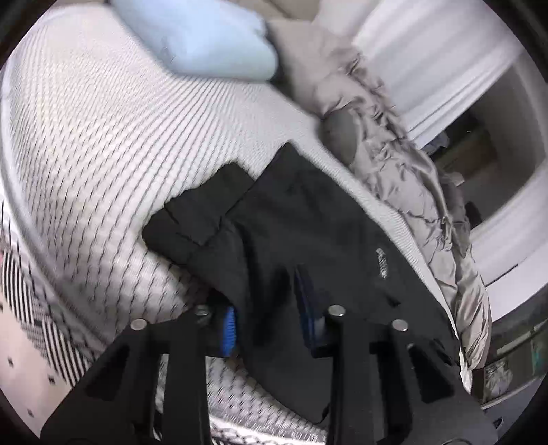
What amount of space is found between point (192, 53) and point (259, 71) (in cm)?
27.3

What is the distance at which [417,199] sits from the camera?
726 millimetres

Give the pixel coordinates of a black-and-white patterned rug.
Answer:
(33, 274)

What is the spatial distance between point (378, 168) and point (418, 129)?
126.5cm

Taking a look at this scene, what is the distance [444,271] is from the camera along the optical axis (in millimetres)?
659

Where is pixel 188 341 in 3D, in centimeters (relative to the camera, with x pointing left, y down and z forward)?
(2.9, 4.2, 6.1)

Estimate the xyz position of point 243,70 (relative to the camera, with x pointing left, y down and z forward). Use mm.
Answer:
(68, -347, 395)

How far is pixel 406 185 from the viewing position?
727 millimetres

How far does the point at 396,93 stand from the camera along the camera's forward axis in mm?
1346

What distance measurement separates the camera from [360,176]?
1.959 ft

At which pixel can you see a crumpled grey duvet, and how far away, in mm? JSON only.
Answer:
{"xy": [396, 153], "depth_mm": 777}

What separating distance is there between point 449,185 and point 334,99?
891 millimetres

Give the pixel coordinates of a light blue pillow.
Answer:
(206,36)

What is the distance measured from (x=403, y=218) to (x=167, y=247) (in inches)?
31.51

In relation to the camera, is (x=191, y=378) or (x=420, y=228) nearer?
(x=191, y=378)

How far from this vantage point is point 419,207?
71.8 cm

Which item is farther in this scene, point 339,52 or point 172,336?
point 339,52

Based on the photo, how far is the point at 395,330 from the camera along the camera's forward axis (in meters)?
0.067

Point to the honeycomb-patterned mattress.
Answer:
[102,136]

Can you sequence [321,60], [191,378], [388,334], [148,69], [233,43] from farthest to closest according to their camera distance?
[321,60] > [233,43] > [148,69] > [388,334] > [191,378]

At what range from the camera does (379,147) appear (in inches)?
28.39
